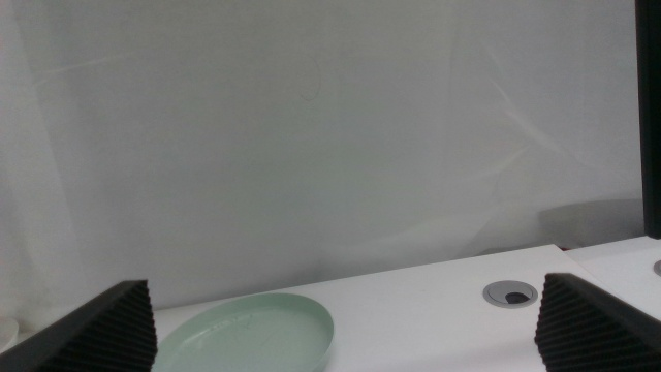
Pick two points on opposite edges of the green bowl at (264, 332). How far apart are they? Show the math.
True span ≈ 17.9 cm
Edge pixels: (172, 332), (333, 332)
Span in the image = 333 - 172 = 161 px
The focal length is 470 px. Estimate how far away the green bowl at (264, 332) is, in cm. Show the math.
Distance from the camera = focal length * true span / span in the image = 470 * 17.9 / 161 = 52.3 cm
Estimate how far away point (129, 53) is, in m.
0.53
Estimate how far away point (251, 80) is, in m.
0.56
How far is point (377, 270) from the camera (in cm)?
64.2
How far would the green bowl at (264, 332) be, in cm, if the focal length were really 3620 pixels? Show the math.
Distance from the camera = focal length * true span / span in the image = 3620 * 17.9 / 161 = 402.5 cm
